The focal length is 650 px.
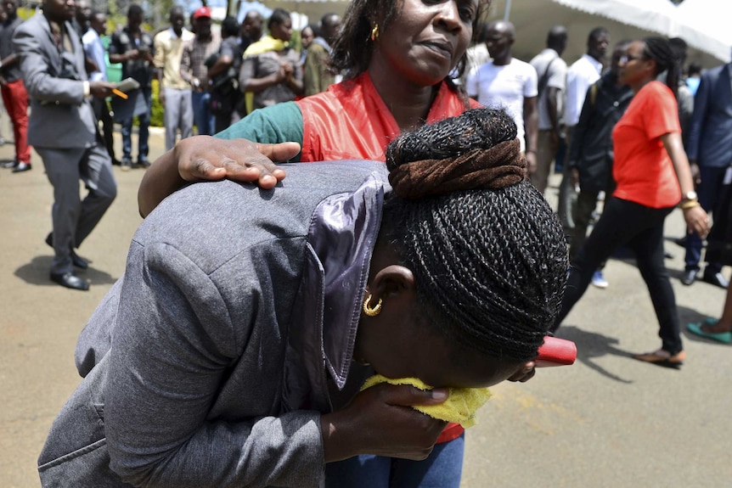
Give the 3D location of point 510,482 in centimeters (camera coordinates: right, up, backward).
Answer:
(68, -112, -306)

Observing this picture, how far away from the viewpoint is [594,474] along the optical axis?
3178 mm

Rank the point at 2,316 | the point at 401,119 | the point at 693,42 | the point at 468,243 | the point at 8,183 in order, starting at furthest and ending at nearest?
1. the point at 693,42
2. the point at 8,183
3. the point at 2,316
4. the point at 401,119
5. the point at 468,243

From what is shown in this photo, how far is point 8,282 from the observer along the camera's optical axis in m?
4.65

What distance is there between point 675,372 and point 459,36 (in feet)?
11.0

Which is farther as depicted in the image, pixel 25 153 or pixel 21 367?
pixel 25 153

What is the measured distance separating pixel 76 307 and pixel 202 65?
4.68m

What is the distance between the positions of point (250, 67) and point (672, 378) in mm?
4567

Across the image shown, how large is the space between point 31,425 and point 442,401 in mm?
2527

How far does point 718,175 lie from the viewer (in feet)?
21.0

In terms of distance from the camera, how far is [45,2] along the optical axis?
14.5ft

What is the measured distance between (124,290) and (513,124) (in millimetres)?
766

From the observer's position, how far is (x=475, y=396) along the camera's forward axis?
4.26 feet

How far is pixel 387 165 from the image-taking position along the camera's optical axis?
3.98 ft

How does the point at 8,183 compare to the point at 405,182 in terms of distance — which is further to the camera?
the point at 8,183

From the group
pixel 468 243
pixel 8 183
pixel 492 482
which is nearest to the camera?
pixel 468 243

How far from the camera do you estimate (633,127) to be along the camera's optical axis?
4.14m

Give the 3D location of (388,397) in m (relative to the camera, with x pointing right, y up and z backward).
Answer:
(0.04, -0.29, -1.24)

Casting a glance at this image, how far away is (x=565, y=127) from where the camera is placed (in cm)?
712

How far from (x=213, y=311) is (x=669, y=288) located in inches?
157

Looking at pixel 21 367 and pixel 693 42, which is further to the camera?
pixel 693 42

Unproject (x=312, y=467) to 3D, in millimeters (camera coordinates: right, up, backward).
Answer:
(-102, -424, -1237)

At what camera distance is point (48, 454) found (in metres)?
1.31
